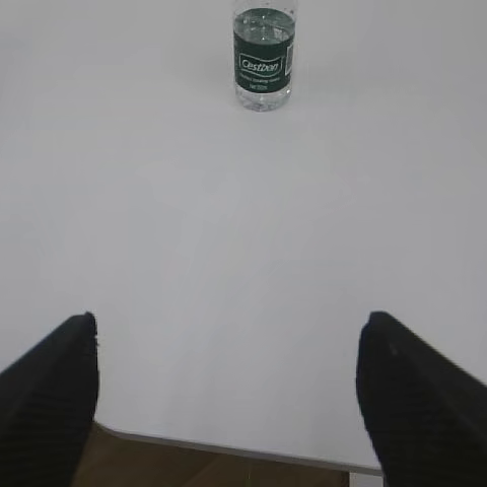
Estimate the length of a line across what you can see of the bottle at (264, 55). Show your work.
Real size ≈ 5.6 cm
Endpoints: (233, 55), (292, 55)
Size in the image = 292 - 233 = 59 px
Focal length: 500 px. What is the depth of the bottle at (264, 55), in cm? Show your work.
Depth = focal length × real size / size in the image = 500 × 5.6 / 59 = 47.5 cm
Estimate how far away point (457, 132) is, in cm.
48.5
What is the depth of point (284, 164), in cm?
46.7
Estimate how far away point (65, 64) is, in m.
0.56
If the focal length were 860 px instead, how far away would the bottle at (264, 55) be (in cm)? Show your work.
Depth = focal length × real size / size in the image = 860 × 5.6 / 59 = 81.6 cm
